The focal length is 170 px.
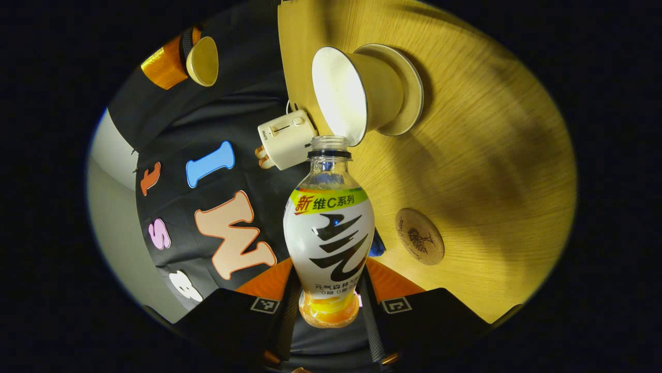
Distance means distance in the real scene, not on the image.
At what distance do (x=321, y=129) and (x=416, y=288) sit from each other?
0.34 m

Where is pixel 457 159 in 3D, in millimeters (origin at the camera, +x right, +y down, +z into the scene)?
(81, -22, 82)

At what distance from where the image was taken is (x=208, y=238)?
0.53 metres

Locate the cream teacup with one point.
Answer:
(357, 93)

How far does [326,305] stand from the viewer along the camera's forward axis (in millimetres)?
98

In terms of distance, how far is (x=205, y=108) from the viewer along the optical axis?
0.56 metres

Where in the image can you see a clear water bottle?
(329, 228)

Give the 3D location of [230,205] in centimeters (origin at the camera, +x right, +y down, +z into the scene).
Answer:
(-40.3, 7.3, 57.4)

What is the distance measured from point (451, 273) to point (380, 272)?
0.10 m

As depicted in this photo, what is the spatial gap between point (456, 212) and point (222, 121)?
2.880 ft

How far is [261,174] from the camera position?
63.2 cm

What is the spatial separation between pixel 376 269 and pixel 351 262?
0.04 metres

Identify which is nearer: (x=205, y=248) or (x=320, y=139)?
(x=320, y=139)

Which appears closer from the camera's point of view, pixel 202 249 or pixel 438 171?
pixel 438 171

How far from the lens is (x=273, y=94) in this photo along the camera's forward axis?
0.63 m

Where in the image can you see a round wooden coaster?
(419, 237)

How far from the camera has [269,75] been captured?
1.929 ft

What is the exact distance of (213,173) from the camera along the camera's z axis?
23.22 inches

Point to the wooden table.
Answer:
[496, 155]

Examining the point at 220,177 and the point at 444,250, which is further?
the point at 220,177

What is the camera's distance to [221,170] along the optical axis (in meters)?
0.60
